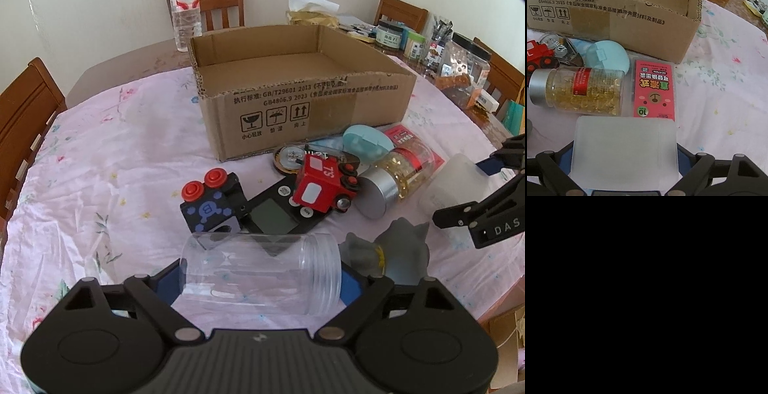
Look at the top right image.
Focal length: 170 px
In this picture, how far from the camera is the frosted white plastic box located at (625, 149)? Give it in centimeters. About 11.4 centimeters.
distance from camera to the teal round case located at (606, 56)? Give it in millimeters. Approximately 188 millimeters.
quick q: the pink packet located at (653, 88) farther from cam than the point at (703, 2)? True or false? False
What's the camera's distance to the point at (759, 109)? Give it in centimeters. I'd say 22.9 centimeters.
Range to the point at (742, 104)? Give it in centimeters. The camera is 22.4 centimeters from the point at (742, 104).
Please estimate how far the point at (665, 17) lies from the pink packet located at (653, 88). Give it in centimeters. Approximately 7.9 centimeters.
